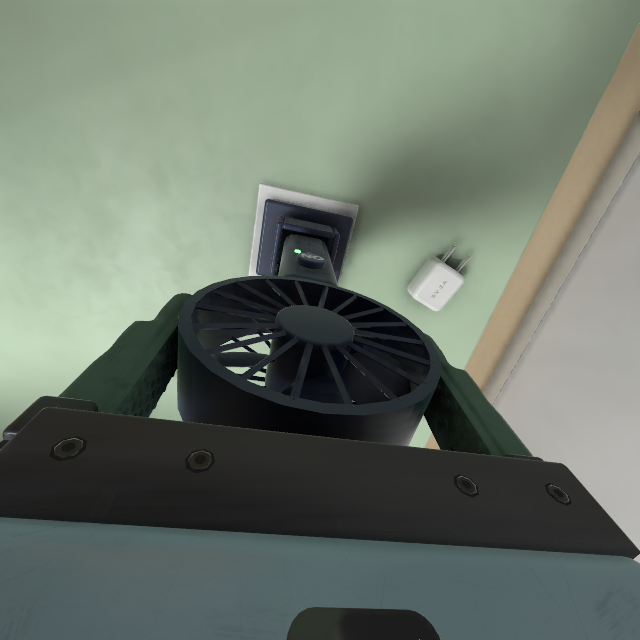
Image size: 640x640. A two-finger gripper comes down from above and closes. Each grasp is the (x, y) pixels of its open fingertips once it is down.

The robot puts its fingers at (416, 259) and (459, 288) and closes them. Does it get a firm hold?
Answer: Yes

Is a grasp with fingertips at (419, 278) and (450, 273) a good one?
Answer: No

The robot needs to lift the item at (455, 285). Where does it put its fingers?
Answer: [[396, 285], [473, 266]]

